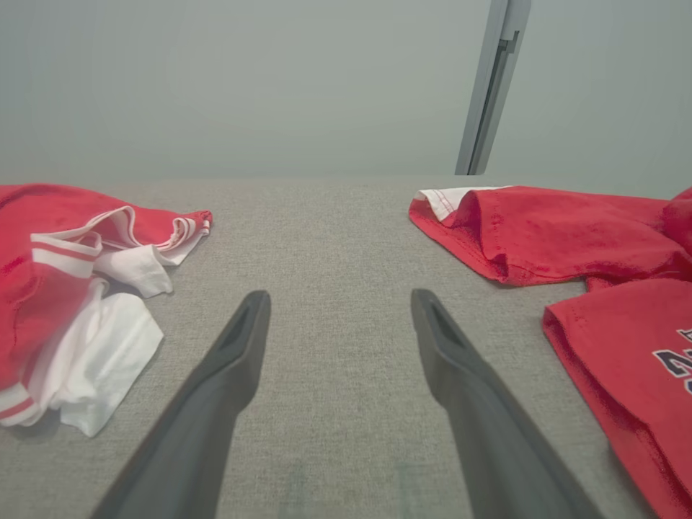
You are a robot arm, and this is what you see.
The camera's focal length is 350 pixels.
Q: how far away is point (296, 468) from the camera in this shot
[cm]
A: 16.1 centimetres
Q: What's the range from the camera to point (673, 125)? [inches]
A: 28.0 inches
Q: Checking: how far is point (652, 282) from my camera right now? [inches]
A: 8.6 inches
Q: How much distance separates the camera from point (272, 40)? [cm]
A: 55.7 centimetres
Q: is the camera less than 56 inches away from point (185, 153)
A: Yes
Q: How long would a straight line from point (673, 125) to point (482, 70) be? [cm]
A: 45.1 centimetres
